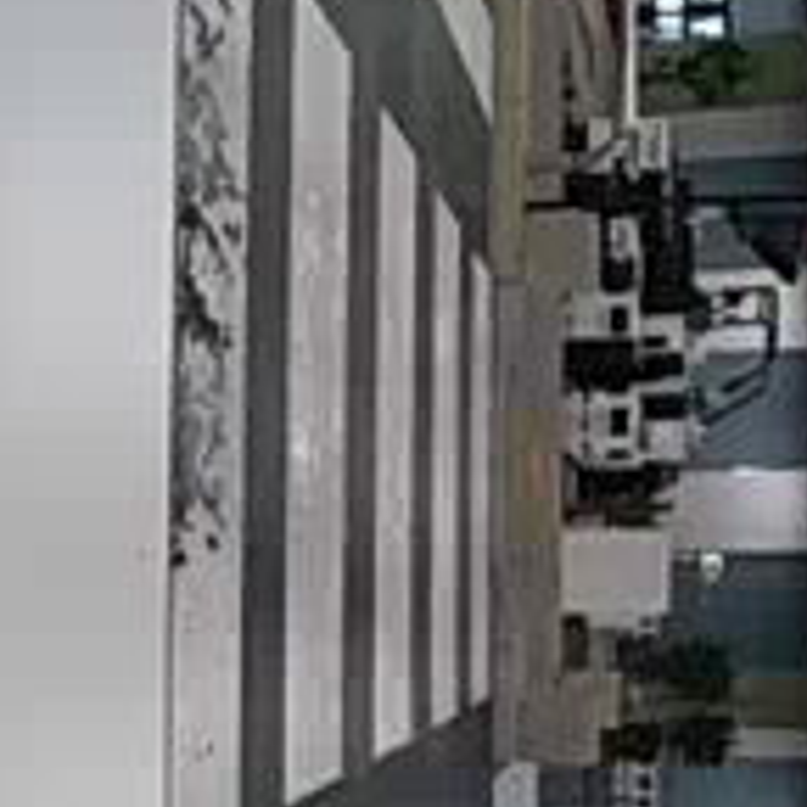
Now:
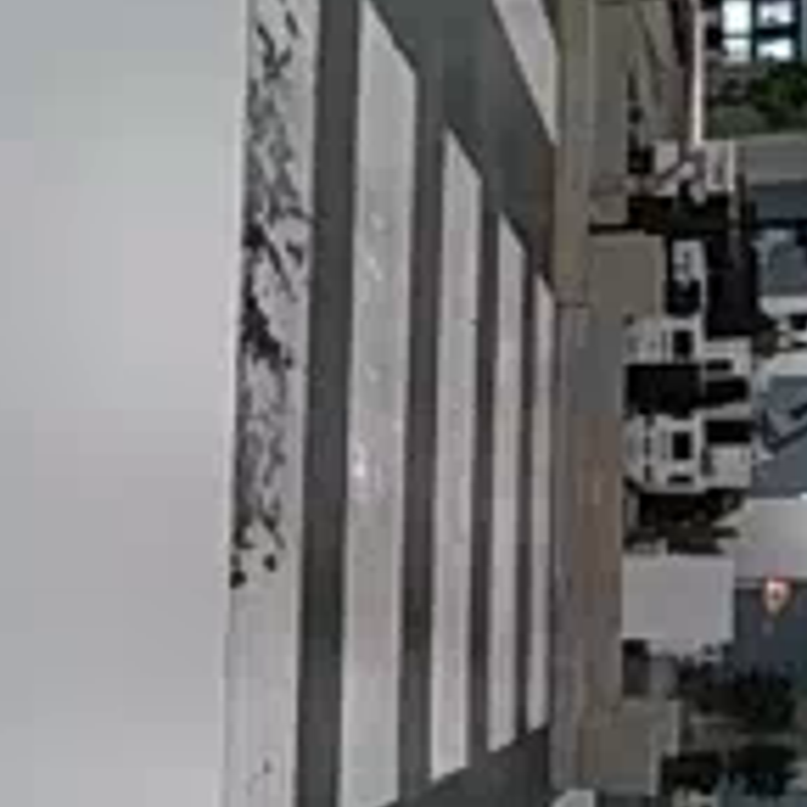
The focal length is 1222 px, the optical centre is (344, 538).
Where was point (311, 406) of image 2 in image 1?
[249, 386]
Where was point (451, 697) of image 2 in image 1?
[394, 674]
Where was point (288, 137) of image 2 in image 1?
[223, 117]
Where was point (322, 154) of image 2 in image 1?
[257, 133]
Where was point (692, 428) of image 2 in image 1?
[628, 404]
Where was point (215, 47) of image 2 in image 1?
[145, 35]
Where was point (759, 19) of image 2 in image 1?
out of view
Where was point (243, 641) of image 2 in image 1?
[184, 621]
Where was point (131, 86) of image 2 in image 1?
[62, 75]
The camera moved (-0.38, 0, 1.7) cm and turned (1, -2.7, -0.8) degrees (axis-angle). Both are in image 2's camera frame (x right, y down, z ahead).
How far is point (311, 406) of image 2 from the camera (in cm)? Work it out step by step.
Same point in image 1: (249, 386)
Lens distortion: small
Corrected for the turn = (249, 386) rotated by (-1, 2.7, 0.8) degrees = (309, 407)
Disparity in x = 309 − 311 = -2 px, too small to triangulate
Depth by eye ≈ 294.5 cm
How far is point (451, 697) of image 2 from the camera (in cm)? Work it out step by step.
Same point in image 1: (394, 674)
Lens distortion: small
Corrected for the turn = (394, 674) rotated by (-1, 2.7, 0.8) degrees = (450, 697)
Disparity in x = 450 − 451 = -1 px, too small to triangulate
Depth by eye ≈ 432.1 cm
